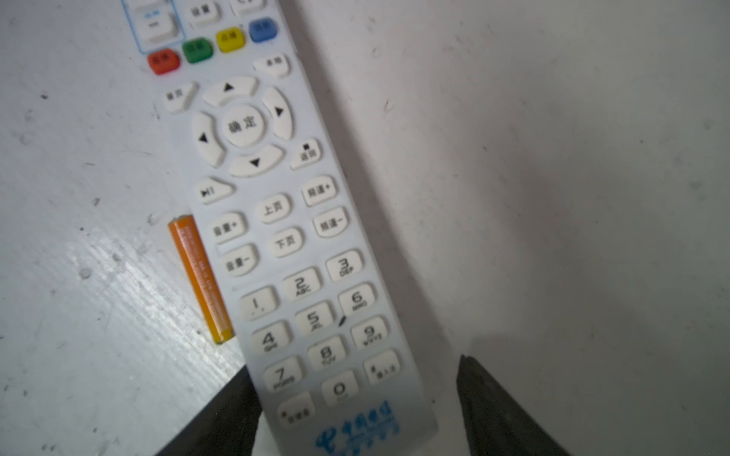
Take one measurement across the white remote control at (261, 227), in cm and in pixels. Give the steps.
Actual size: about 4.7 cm
Endpoints: (205, 248), (350, 195)
Apparent size = sqrt((350 - 205)^2 + (248 - 195)^2) = 154 px
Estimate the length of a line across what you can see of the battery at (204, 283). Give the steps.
Actual size: about 4.2 cm
Endpoints: (178, 217), (227, 339)
Apparent size = sqrt((227 - 178)^2 + (339 - 217)^2) = 131 px
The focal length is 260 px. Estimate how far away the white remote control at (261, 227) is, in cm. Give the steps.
Distance from the camera = focal length * actual size / apparent size = 260 * 4.7 / 154 = 7.9 cm
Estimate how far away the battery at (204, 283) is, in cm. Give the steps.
Distance from the camera = focal length * actual size / apparent size = 260 * 4.2 / 131 = 8.3 cm
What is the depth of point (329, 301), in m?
0.079
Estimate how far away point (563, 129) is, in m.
0.116
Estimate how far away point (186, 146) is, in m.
0.079
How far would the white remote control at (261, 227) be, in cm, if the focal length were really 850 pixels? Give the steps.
Distance from the camera = focal length * actual size / apparent size = 850 * 4.7 / 154 = 25.9 cm
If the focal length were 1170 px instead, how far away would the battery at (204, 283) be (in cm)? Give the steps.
Distance from the camera = focal length * actual size / apparent size = 1170 * 4.2 / 131 = 37.5 cm
